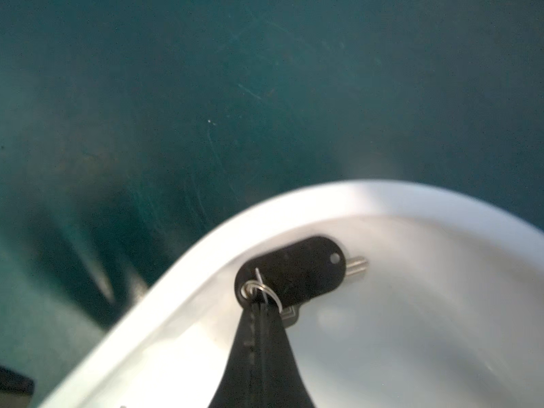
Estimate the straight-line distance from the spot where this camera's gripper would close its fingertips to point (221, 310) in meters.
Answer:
0.018

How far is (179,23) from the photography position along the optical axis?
10.9 centimetres

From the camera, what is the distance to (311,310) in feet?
0.366

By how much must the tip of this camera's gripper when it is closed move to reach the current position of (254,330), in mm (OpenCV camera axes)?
(3, -6, -12)

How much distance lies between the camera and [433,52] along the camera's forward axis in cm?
11.2

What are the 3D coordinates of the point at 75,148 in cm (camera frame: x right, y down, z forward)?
(-10.1, -2.7, 10.7)

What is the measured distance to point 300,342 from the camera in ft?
0.359

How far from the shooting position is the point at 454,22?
0.113 metres

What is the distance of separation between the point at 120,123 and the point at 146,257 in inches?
2.53

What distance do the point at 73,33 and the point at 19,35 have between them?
0.101 feet

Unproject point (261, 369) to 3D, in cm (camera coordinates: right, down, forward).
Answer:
(-0.3, 4.5, 6.7)

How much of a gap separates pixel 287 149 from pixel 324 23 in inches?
2.33

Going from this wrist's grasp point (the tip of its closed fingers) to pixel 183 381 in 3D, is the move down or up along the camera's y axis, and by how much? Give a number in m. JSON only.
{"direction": "down", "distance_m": 0.028}

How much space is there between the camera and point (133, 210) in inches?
4.23

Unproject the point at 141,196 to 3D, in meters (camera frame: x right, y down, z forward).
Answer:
(-0.065, -0.004, 0.108)

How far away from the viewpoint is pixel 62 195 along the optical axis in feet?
0.349

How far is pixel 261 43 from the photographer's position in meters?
0.110

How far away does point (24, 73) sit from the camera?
10.6cm

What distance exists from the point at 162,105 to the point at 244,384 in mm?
113

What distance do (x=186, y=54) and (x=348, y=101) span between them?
82 millimetres

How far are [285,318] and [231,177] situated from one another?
0.065 meters

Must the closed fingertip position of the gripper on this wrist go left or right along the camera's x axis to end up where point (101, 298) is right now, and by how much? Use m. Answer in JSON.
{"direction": "left", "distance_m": 0.076}
